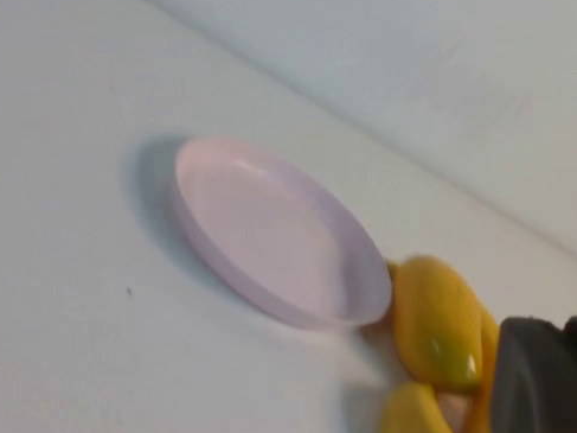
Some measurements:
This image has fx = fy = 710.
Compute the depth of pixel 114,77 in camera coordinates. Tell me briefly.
Along the camera's viewing axis, pixel 114,77 is 0.494 m out.

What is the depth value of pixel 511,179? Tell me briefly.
The distance from the camera to pixel 511,179 is 0.774 m.

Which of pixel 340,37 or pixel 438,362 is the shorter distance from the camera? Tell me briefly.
Checking pixel 340,37 against pixel 438,362, the one with less depth is pixel 438,362.

